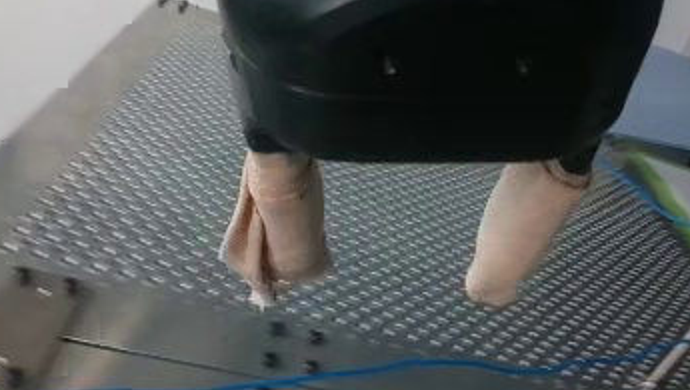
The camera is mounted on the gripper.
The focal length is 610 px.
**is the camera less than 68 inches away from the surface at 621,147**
Yes

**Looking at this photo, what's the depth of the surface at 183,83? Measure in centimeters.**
73.0 centimeters

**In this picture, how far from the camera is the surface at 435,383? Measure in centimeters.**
44.0 centimeters

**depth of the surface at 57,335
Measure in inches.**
14.7 inches

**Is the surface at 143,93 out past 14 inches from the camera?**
Yes

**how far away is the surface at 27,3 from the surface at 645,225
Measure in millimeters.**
1255 millimeters

